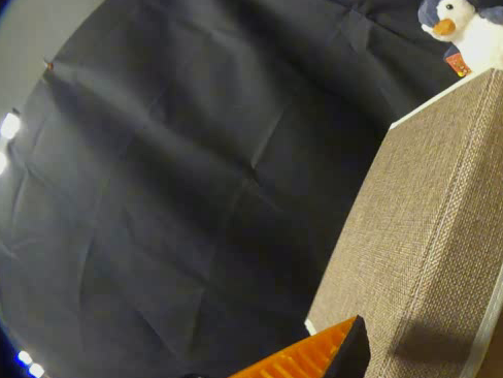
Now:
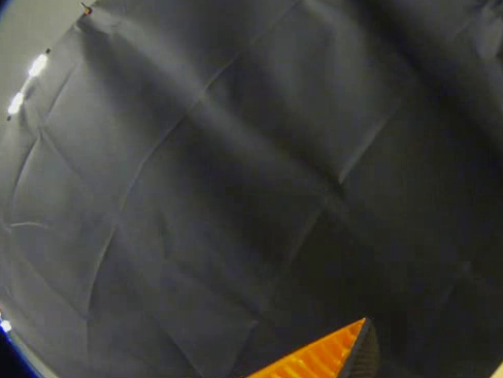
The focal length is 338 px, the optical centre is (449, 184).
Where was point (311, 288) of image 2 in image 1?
[243, 254]
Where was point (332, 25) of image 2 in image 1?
[233, 49]
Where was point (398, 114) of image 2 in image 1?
[290, 107]
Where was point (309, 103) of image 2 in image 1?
[223, 110]
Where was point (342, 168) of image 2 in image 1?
[253, 156]
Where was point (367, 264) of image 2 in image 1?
[283, 229]
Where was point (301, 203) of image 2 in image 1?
[225, 186]
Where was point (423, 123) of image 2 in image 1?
[311, 111]
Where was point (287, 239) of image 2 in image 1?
[218, 215]
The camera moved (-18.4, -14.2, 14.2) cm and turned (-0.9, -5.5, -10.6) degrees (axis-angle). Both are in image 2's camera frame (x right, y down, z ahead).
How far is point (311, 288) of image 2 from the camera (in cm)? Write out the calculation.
In image 1: (243, 254)
Lens distortion: too large to triangulate
Depth by eye: about 59.9 cm
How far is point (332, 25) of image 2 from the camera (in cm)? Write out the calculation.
In image 1: (233, 49)
Lens distortion: too large to triangulate
Depth by eye: about 63.5 cm
